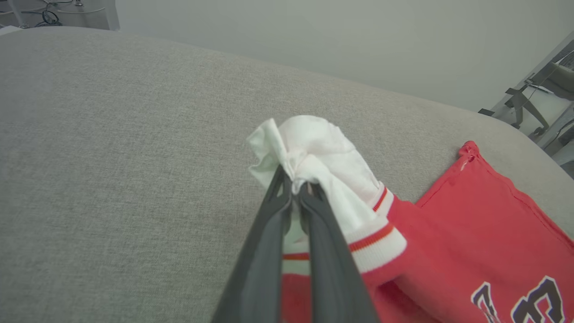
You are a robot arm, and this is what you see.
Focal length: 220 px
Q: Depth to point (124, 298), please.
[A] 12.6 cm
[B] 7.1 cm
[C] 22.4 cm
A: [A] 12.6 cm
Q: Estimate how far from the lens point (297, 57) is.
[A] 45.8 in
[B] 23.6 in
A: [B] 23.6 in
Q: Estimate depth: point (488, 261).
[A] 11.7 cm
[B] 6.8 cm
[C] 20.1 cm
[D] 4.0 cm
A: [C] 20.1 cm
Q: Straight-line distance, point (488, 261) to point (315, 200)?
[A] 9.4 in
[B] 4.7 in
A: [A] 9.4 in
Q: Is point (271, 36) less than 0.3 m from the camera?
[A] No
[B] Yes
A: [A] No
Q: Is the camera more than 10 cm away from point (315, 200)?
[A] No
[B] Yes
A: [A] No
